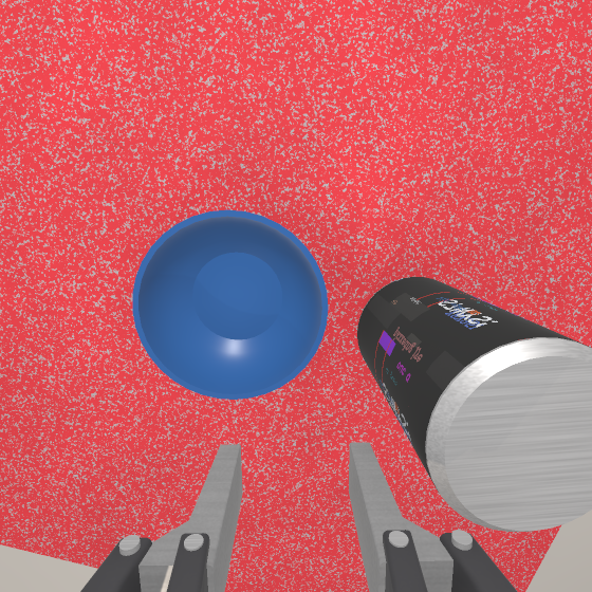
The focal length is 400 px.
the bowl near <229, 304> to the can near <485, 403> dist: 14.8 centimetres
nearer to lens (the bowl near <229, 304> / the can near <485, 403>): the can
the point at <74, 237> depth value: 21.9 centimetres
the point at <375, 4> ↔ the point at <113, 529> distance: 34.5 centimetres
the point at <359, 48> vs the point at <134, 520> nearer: the point at <359, 48>
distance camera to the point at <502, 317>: 13.8 centimetres
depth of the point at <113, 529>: 25.8 centimetres
